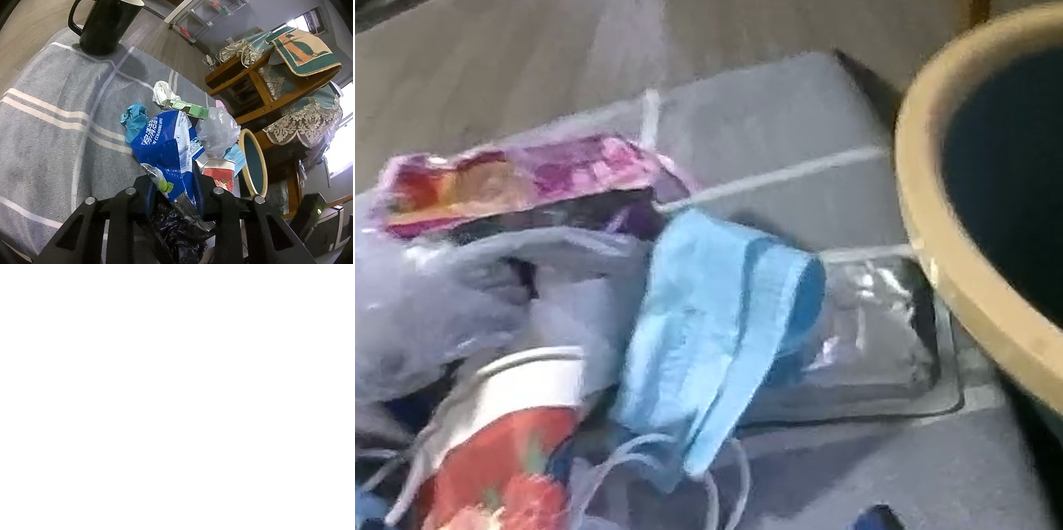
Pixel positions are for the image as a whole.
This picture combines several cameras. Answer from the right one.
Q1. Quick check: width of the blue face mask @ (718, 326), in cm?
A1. 5.4 cm

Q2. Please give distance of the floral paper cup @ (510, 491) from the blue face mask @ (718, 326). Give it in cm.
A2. 7.7 cm

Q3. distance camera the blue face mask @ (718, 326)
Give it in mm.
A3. 199 mm

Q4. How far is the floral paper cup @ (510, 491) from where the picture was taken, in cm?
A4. 17.7 cm

